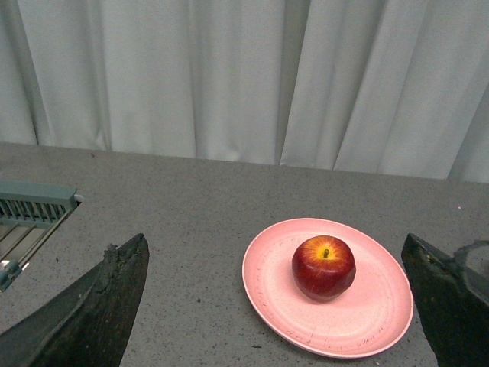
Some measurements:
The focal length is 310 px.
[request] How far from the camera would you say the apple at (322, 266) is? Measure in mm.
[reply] roughly 371mm
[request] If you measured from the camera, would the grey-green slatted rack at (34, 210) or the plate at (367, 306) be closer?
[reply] the plate
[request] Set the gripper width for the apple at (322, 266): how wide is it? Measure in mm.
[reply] roughly 78mm
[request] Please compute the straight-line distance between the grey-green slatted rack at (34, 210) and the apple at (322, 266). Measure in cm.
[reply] roughly 57.3cm
